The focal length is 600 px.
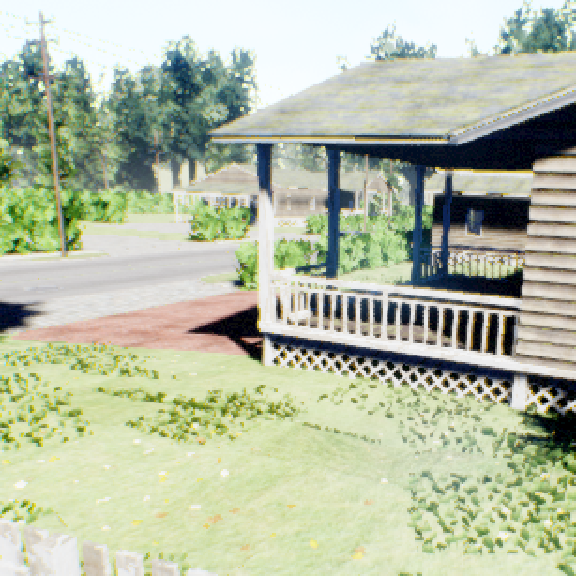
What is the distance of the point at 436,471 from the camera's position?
5.82 meters

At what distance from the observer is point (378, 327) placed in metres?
12.0

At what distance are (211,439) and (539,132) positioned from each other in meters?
6.28

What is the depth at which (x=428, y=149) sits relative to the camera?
454 inches

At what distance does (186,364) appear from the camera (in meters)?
12.3

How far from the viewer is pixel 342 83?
13590 millimetres

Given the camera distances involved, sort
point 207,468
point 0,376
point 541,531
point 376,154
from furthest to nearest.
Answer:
1. point 376,154
2. point 0,376
3. point 207,468
4. point 541,531

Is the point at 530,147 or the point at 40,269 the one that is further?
the point at 40,269

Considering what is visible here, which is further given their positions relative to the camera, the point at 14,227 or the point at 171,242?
the point at 171,242

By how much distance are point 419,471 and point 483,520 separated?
3.71 feet

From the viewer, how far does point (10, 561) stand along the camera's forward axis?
3.04 meters

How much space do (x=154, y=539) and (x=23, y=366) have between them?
7586 millimetres

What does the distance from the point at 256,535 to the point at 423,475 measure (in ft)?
5.79

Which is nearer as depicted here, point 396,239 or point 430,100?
point 430,100

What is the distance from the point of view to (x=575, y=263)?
8428 millimetres

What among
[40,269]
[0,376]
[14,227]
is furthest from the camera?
[14,227]

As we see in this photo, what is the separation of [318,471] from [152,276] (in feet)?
79.4

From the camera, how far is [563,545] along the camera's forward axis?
4327 mm

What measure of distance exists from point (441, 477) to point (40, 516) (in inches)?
143

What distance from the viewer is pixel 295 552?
4.60 metres

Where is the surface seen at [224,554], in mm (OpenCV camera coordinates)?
(-476, 2092, 4684)

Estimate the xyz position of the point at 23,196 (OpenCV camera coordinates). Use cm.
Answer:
(-2765, -942, 7371)

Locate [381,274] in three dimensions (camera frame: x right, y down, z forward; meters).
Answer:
(4.98, -0.62, 30.83)
